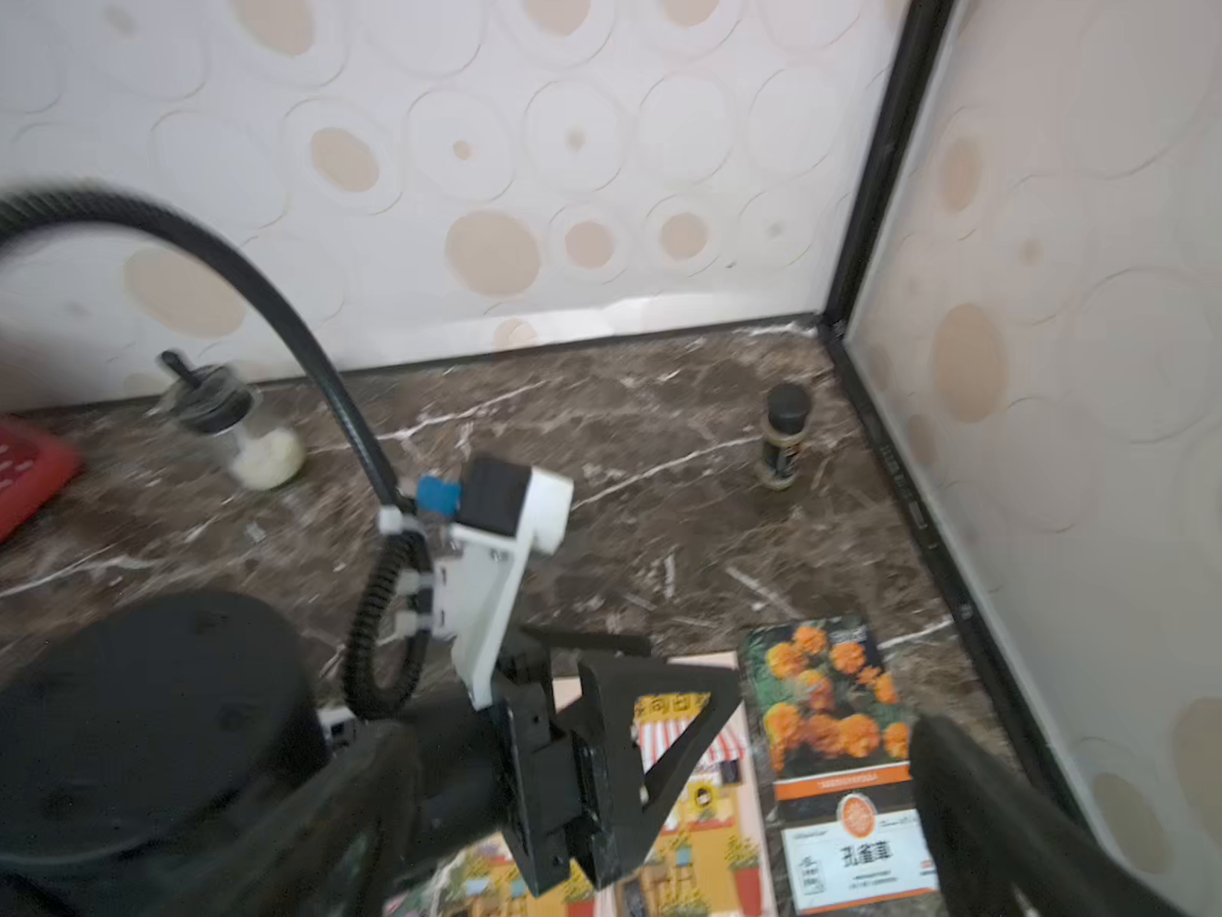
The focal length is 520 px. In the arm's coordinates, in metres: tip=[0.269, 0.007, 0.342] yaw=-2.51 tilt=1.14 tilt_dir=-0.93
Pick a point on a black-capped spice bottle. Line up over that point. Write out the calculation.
Black-capped spice bottle: pixel (788, 400)
Where the gripper would land: (677, 857)
Offset right in the picture: about 0.102 m
Offset up in the picture: about 0.295 m
Picture right, in the arm's axes = (cos(yaw), sin(yaw)) = (cos(-2.51), sin(-2.51)) = (-0.807, -0.590)
Picture up, in the arm's axes = (-sin(yaw), cos(yaw)) = (0.590, -0.807)
Move = offset right * picture right + offset up * picture up = 0.102 * (-0.807, -0.590) + 0.295 * (0.590, -0.807) = (0.092, -0.298) m
New position = tip + move = (0.269, 0.007) + (0.092, -0.298) = (0.361, -0.291) m
Length of the move = sqrt(0.092^2 + (-0.298)^2) = 0.312 m
Lined up already (within 0.02 m)? 0.312 >= 0.02, so no
